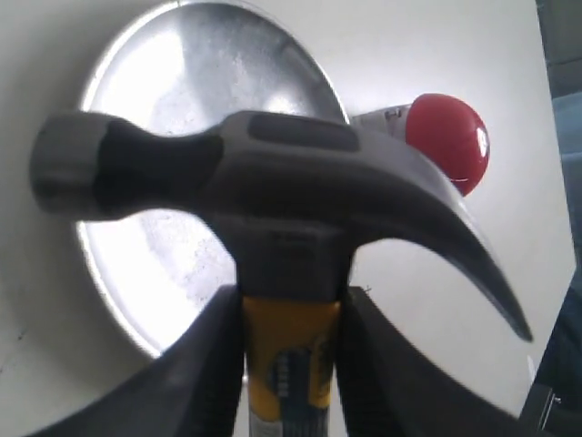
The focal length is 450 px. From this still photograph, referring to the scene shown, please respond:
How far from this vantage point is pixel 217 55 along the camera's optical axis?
0.793ft

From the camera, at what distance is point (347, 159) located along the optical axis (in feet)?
0.26

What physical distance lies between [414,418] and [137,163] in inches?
2.39

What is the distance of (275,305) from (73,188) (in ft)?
0.14

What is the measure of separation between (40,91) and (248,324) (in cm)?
14.2

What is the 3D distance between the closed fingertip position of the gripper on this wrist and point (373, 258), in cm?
24.1

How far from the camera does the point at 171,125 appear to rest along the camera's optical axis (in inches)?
8.66

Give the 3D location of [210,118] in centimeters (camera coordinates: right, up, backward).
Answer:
(-4.2, 4.2, -23.9)

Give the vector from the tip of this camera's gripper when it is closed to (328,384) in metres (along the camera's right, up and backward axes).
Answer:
(0.008, -0.012, 0.014)

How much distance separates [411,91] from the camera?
1.399 feet

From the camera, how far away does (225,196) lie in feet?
0.25

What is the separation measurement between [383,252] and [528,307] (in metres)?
0.39

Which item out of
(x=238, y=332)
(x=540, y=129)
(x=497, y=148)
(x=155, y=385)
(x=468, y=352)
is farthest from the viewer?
(x=540, y=129)

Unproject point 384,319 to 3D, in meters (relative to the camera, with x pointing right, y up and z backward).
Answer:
(0.020, -0.026, -0.097)

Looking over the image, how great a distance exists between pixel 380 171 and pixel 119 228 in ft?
0.49

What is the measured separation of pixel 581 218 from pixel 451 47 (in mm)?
1622

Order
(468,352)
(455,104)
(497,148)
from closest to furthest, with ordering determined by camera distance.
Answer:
1. (455,104)
2. (468,352)
3. (497,148)

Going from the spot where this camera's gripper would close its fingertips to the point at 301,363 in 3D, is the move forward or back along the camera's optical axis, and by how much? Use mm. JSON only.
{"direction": "back", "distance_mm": 21}

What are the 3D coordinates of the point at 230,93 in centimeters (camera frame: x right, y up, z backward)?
(-3.3, 5.9, -25.1)

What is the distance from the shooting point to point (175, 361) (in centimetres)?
7.9

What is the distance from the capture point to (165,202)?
82 millimetres

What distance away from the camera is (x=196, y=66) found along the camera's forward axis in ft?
0.76

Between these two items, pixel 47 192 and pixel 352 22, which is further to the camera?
pixel 352 22

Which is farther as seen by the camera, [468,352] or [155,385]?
[468,352]

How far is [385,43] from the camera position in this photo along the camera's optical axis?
1.308 ft

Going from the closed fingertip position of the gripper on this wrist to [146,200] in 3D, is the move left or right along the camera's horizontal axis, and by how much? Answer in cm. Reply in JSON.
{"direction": "left", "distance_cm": 2.8}
